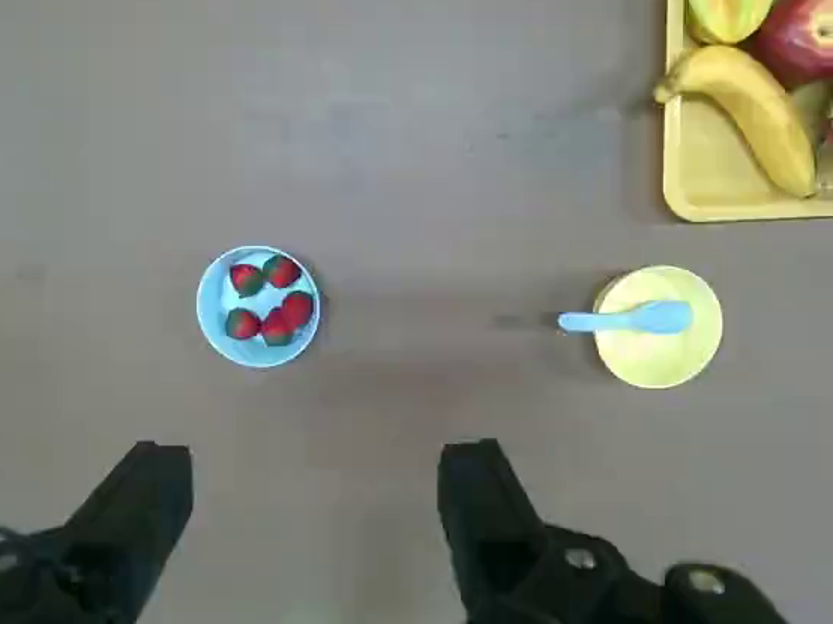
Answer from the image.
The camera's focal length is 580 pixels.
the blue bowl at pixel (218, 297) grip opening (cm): 12.0
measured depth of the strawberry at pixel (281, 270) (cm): 56.5
